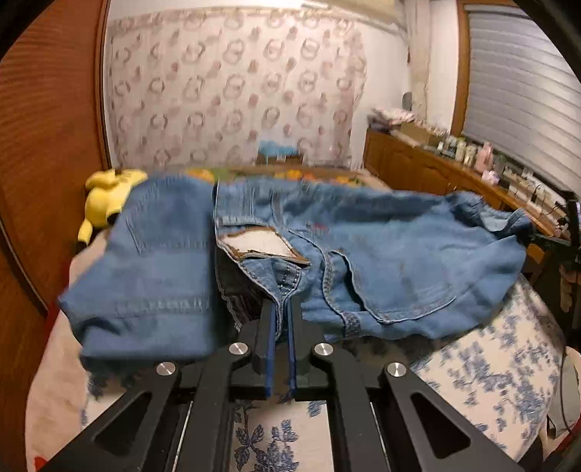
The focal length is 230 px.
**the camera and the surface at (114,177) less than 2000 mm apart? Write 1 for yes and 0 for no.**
1

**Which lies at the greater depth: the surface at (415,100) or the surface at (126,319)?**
the surface at (415,100)

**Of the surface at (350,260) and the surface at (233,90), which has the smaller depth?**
the surface at (350,260)

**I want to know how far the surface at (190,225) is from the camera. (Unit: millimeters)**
242 mm

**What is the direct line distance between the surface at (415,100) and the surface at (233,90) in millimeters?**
1548 mm

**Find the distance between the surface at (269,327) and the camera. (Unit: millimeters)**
90 mm

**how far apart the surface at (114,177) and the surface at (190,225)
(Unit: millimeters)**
719 mm

